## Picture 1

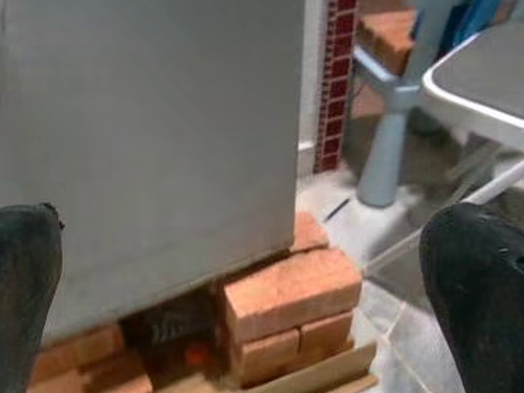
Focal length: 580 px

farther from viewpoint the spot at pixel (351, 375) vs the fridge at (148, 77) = spot at pixel (351, 375)
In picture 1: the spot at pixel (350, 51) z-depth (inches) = 48.0
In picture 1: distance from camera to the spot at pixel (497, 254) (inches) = 3.2
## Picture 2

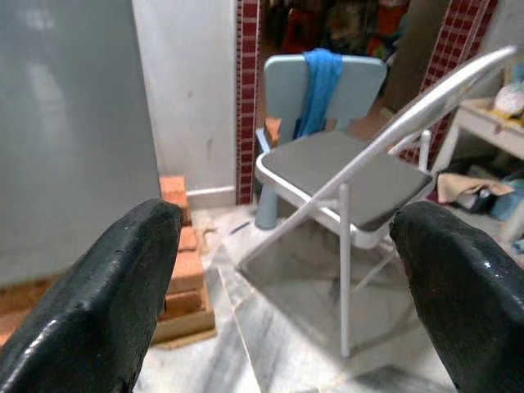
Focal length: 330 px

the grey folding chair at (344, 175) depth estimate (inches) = 25.0
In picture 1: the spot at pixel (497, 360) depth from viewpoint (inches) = 3.2
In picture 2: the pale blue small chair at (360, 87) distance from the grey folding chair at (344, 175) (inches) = 18.0
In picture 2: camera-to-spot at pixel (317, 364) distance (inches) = 32.8
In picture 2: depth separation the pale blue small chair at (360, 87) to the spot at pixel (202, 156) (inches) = 8.7
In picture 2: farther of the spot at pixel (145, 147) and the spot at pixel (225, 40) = spot at pixel (225, 40)
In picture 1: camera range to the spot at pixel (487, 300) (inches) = 3.3
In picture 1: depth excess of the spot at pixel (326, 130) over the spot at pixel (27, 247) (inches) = 48.3
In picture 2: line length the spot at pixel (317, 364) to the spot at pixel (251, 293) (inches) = 10.6
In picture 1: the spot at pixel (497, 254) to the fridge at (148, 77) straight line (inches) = 22.4
